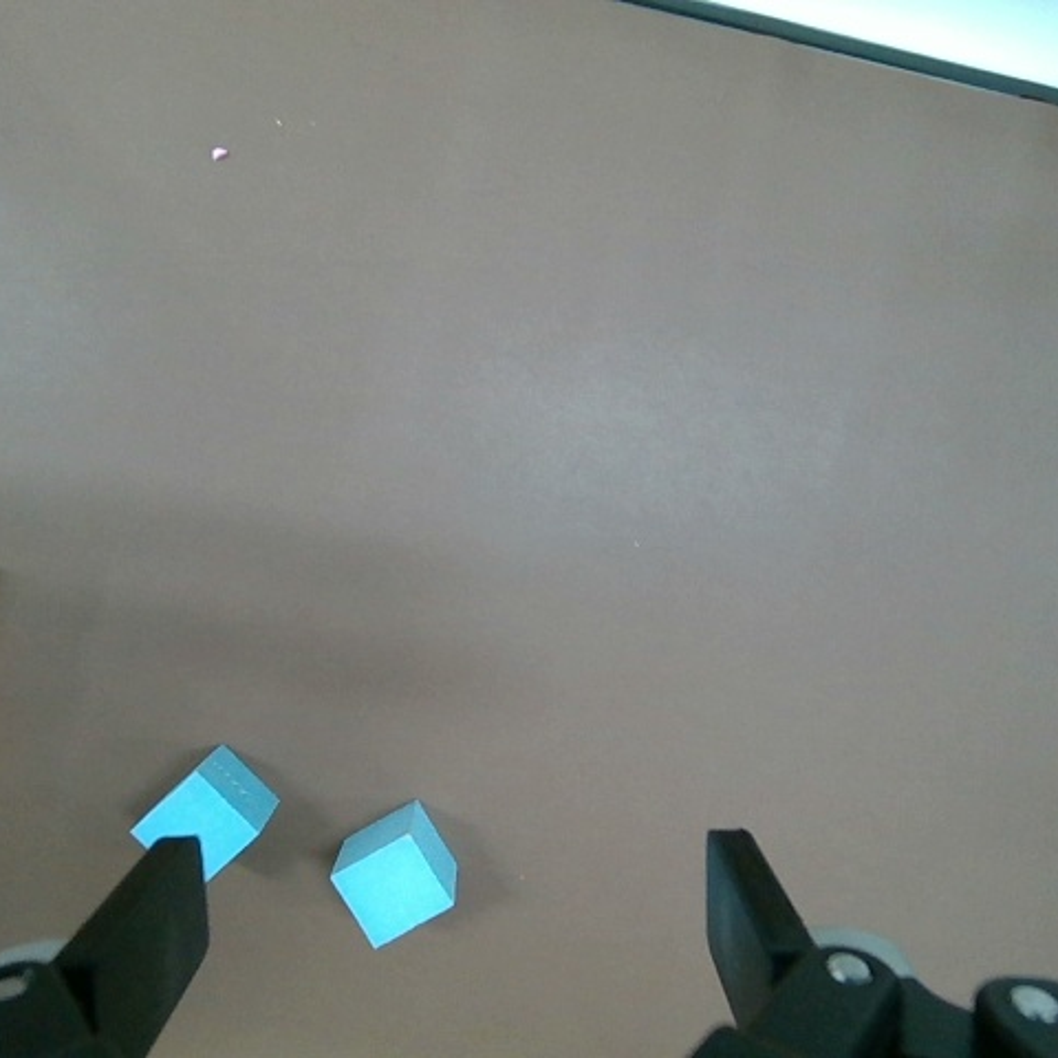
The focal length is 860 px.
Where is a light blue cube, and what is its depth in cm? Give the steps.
Pixel: (393, 871)
Edges: (345, 903), (446, 845)
Size in pixels = sqrt((446 - 345)^2 + (903 - 845)^2) = 116 px
Actual size: about 7.8 cm
Distance = focal length * actual size / size in pixels = 860 * 7.8 / 116 = 57.8 cm
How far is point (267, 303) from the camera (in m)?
0.588
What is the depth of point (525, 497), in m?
0.603
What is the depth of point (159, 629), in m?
0.600
